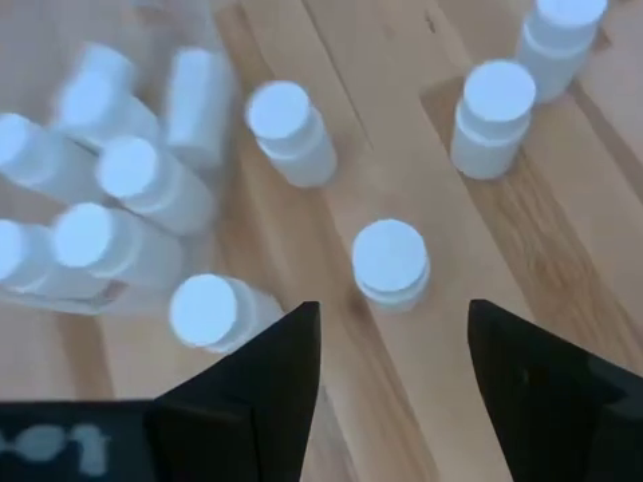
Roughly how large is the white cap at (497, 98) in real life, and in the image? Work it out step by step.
Actual span ≈ 4.0 cm
Edge pixels: (486, 136), (509, 61)
Apparent span = √((509 - 486)² + (136 - 61)²) = 78 px
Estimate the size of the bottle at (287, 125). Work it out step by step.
Actual span ≈ 7.1 cm
Edge pixels: (264, 84), (319, 184)
Apparent span = √((319 - 264)² + (184 - 84)²) = 114 px
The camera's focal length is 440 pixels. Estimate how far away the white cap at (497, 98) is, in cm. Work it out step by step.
Depth = focal length · actual span / apparent span = 440 · 4.0 / 78 = 22.6 cm
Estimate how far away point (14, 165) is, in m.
0.248
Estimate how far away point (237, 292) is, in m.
0.215
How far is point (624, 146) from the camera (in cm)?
27.3
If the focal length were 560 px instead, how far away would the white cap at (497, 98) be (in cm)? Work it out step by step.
Depth = focal length · actual span / apparent span = 560 · 4.0 / 78 = 28.7 cm
